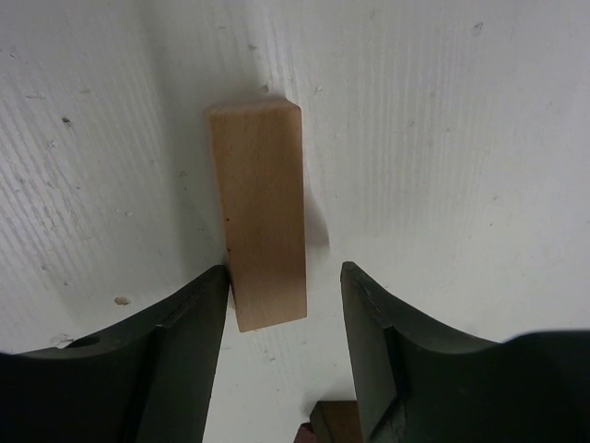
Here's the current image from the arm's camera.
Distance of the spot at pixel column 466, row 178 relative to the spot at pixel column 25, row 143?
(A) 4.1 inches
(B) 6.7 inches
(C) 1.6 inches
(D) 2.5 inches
(B) 6.7 inches

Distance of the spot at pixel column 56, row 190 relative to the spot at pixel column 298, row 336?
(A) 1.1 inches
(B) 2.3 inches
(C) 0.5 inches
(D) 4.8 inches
(D) 4.8 inches

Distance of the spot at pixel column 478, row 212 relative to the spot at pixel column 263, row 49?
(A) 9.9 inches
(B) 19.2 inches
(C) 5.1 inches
(C) 5.1 inches

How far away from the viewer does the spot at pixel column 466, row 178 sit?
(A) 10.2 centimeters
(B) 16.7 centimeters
(B) 16.7 centimeters

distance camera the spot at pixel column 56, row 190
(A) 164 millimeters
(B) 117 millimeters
(B) 117 millimeters

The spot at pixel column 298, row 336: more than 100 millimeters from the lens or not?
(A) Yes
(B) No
(A) Yes

